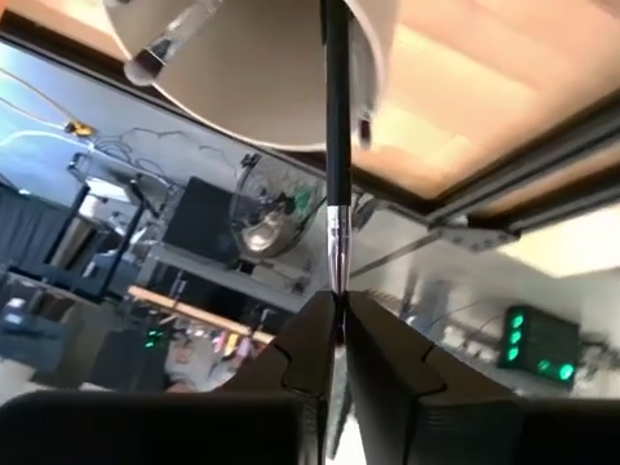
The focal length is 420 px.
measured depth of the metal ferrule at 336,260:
0.10 m
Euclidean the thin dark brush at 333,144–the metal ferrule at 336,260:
0.03 m
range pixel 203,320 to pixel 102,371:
1.26 m
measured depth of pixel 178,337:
3.07 m
